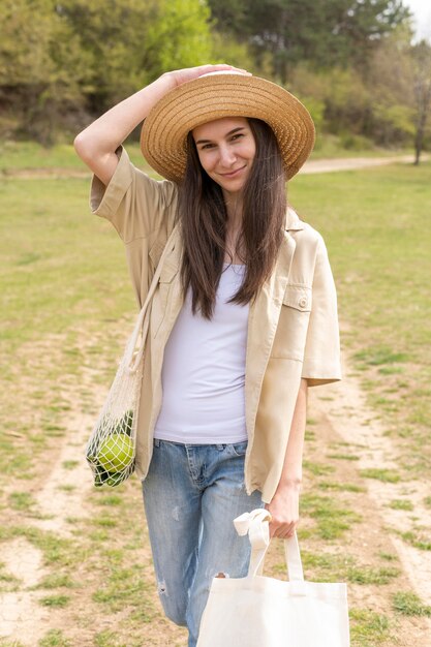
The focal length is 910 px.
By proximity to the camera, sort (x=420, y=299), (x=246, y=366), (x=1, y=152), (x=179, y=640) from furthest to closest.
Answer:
1. (x=1, y=152)
2. (x=420, y=299)
3. (x=179, y=640)
4. (x=246, y=366)

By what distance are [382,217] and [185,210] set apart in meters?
19.3

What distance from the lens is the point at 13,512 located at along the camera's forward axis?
5254mm

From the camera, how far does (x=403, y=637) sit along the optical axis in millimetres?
3811

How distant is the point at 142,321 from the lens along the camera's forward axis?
2625mm

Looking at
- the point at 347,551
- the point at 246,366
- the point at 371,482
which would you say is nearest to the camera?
the point at 246,366

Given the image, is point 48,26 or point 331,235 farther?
point 48,26

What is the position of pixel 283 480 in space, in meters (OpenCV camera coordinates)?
(0.19, 0.44, 2.58)

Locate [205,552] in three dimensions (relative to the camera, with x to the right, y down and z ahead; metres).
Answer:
(-0.03, 0.66, 2.63)

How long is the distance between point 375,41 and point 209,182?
64.0 metres

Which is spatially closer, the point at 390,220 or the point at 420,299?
the point at 420,299

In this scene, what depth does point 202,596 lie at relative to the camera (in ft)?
8.67

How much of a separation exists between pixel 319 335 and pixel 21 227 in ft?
54.8

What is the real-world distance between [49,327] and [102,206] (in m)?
7.66

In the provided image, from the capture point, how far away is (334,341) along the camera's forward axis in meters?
2.62

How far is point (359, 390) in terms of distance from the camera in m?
8.04

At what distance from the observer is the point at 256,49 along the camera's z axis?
56.9 metres

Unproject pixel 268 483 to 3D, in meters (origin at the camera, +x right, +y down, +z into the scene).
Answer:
(0.15, 0.44, 2.52)

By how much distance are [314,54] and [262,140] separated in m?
58.7

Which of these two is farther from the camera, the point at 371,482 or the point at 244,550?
the point at 371,482

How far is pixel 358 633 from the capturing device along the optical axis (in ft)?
12.7

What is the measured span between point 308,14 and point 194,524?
59.5 m

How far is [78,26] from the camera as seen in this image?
39.5 metres
